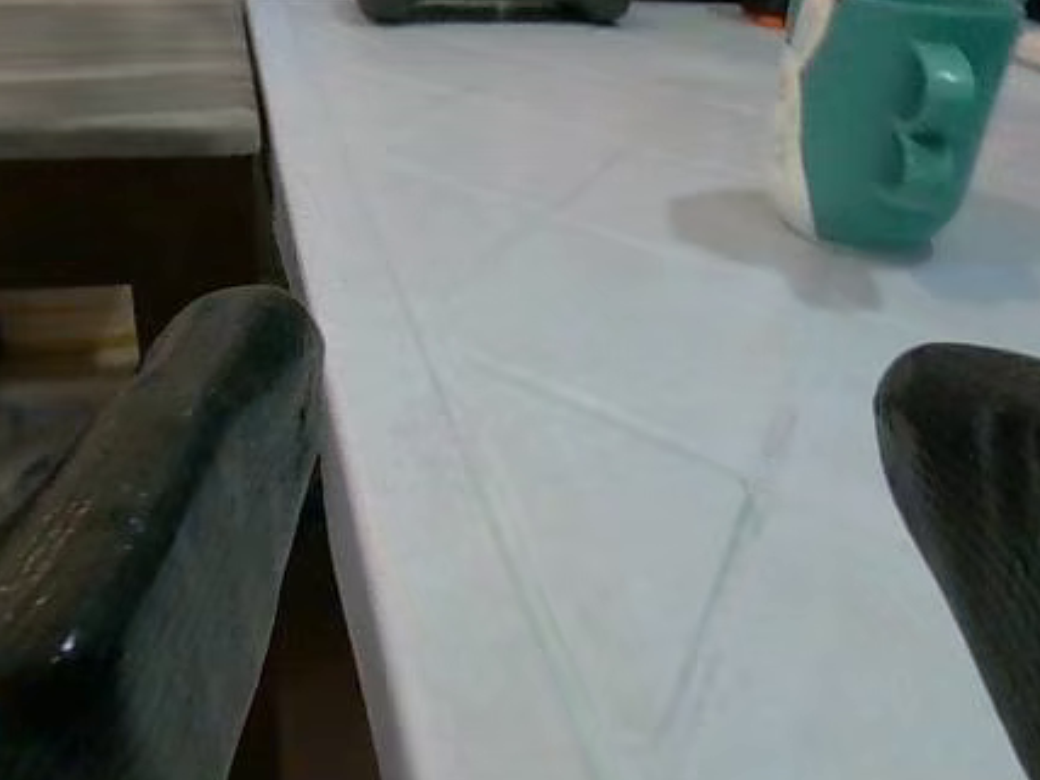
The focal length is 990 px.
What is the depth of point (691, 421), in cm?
27.1
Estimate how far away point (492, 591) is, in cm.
20.8
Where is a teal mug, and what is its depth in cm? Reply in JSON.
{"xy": [895, 61], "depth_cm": 33.2}
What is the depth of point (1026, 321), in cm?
34.6
